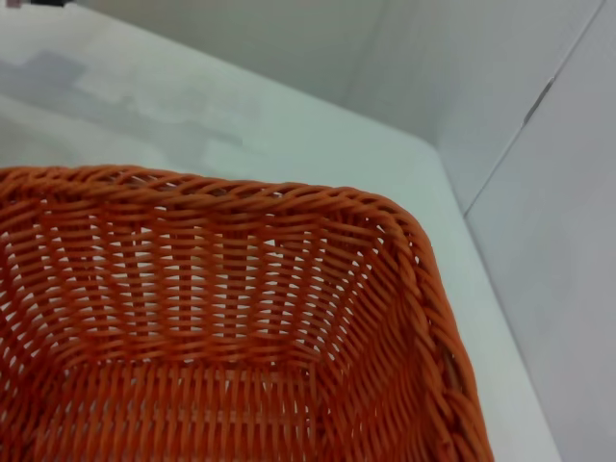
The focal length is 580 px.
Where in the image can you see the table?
(290,126)

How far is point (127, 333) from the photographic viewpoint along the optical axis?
0.343m

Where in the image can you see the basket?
[221, 318]

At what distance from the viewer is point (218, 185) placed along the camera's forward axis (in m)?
0.297

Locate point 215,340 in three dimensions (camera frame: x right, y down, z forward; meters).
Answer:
(-0.061, 0.066, 0.357)

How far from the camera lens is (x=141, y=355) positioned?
0.349 metres

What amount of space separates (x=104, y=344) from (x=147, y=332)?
0.025 m

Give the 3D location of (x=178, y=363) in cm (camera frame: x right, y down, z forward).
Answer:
(-8.3, 8.0, 35.6)

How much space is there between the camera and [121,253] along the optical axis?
12.16 inches

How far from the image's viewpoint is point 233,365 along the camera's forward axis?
36.5 centimetres

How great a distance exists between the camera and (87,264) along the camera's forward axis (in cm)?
31.0

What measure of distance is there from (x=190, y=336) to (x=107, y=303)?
0.053m

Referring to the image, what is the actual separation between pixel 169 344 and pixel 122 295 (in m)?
0.045

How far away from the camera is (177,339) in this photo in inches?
13.82

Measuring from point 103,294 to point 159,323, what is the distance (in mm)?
38

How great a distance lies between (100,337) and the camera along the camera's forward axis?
33.9cm
